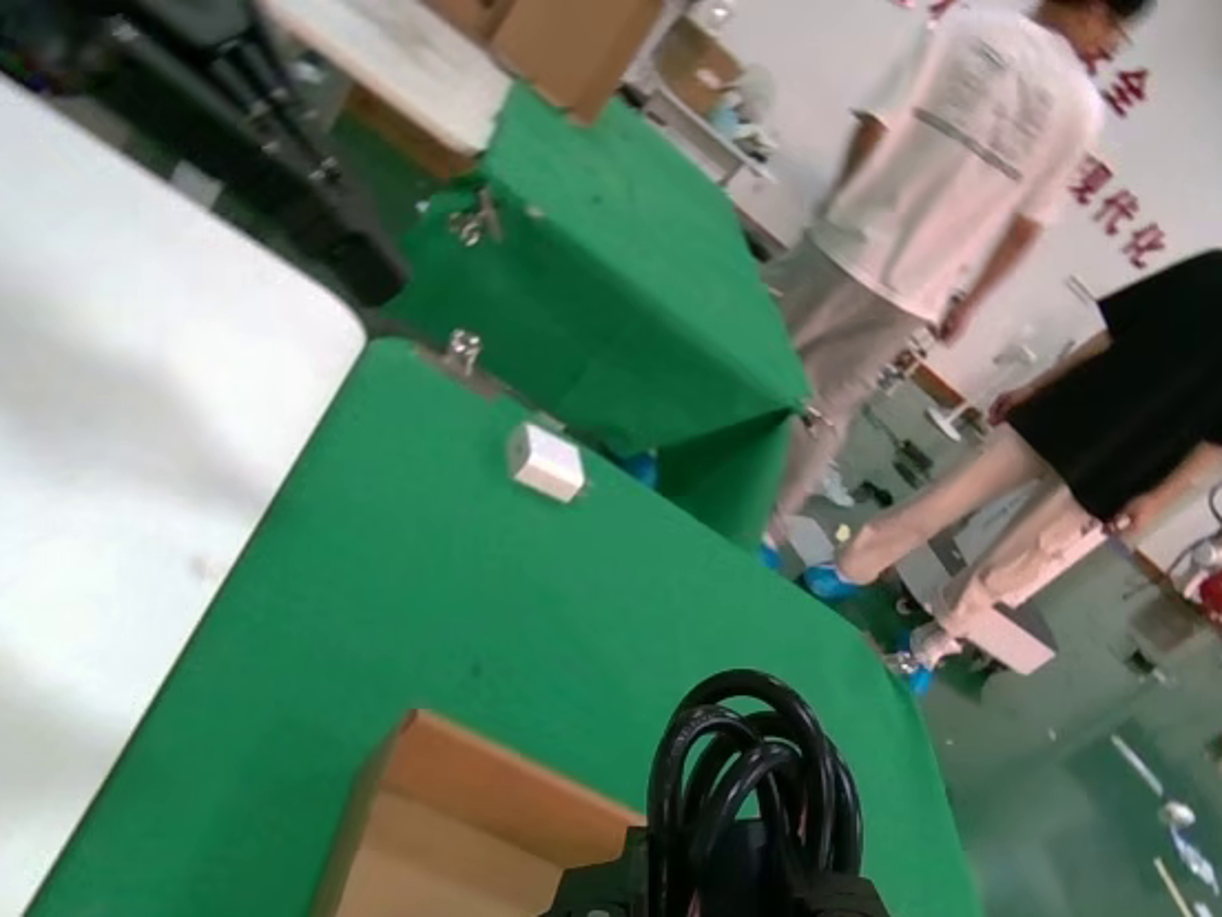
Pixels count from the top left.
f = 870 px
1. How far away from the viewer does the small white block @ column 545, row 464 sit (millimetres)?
659
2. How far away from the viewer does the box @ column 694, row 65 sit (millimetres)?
3839
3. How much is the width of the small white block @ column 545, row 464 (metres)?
0.064
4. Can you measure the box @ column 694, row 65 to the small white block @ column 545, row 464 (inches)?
149.1
